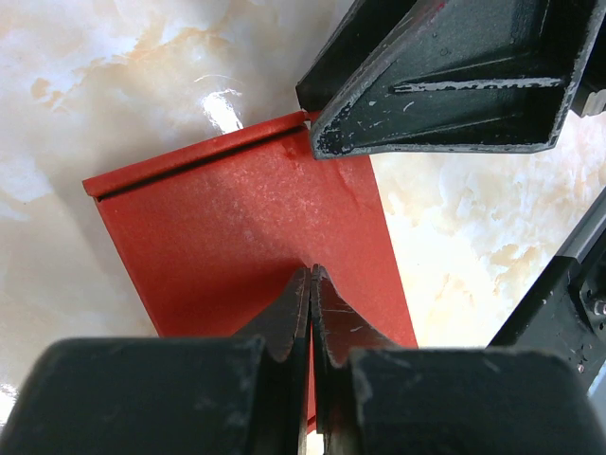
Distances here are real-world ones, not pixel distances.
What's the spatial distance between the point at [165, 60] and the point at [397, 299]? -> Around 0.140 metres.
Which of these is closer to the viewer: the point at [134, 209] or the point at [165, 60]? -> The point at [134, 209].
Which is nearest the camera out of the point at [491, 209] and the point at [517, 90]? -> The point at [517, 90].
How far is the point at [134, 209] from the point at [491, 209]? -> Around 0.216 metres.
Measure the point at [449, 54] to the point at [517, 90], straight line. -> Around 0.029 metres.
